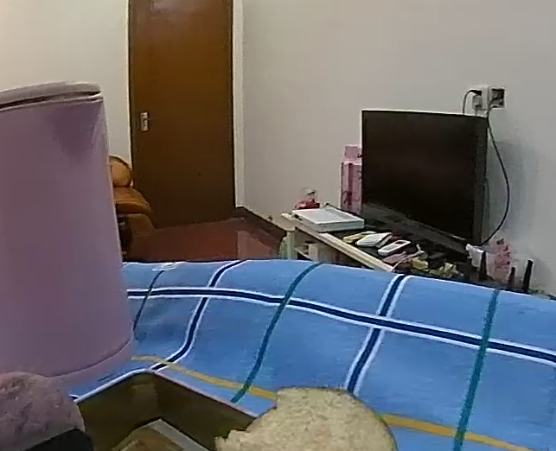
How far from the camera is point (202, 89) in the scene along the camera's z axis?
440.9 cm

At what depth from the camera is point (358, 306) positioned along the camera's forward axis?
0.391 metres

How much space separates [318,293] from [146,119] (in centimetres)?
414.9

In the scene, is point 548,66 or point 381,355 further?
point 548,66

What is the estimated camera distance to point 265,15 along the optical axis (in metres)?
3.845

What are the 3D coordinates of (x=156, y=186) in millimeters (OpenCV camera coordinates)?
(-1020, -358, 4412)

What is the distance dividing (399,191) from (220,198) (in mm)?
2706

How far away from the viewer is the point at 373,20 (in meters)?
2.464

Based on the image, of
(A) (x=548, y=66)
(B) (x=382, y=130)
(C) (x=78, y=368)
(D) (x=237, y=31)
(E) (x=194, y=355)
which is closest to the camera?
(C) (x=78, y=368)

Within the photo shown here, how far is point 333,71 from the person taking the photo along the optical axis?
2888mm

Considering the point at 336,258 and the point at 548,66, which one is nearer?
the point at 548,66

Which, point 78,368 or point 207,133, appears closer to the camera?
point 78,368

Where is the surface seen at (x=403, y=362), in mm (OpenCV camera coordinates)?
(85, 91, 342)

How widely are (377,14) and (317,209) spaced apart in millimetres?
1023

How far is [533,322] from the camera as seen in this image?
0.338 meters

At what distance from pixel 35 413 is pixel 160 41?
14.738 feet

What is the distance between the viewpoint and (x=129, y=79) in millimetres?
4189

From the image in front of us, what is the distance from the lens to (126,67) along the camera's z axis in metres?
4.165

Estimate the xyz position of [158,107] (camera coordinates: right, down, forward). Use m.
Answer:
(-0.988, -1.016, 4.312)

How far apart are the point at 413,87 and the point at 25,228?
2079 mm

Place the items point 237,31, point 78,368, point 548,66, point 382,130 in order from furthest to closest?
point 237,31 → point 382,130 → point 548,66 → point 78,368

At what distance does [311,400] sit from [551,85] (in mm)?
1699

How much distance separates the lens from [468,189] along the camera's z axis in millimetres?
1721
